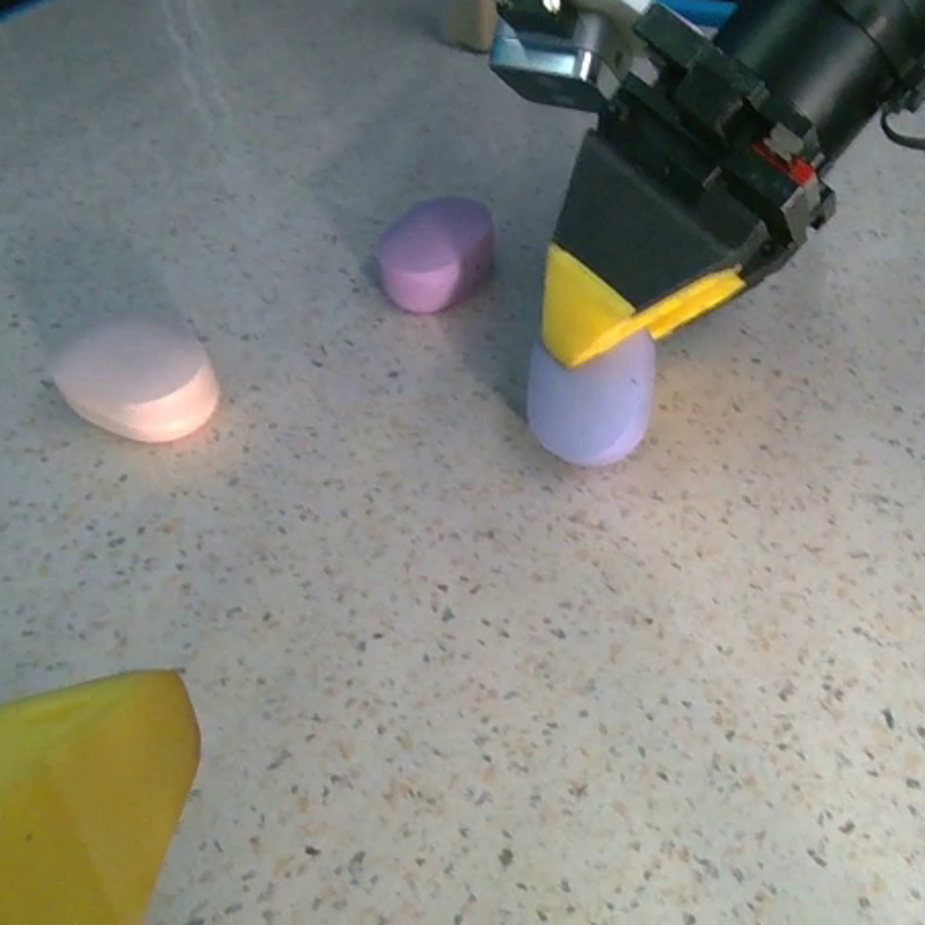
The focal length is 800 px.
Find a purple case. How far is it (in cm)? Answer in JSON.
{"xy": [435, 253], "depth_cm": 32.6}
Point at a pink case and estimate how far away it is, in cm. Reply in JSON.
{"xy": [134, 378], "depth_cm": 27.6}
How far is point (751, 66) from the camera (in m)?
0.233
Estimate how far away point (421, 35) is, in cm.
54.2
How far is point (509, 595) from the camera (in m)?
0.247
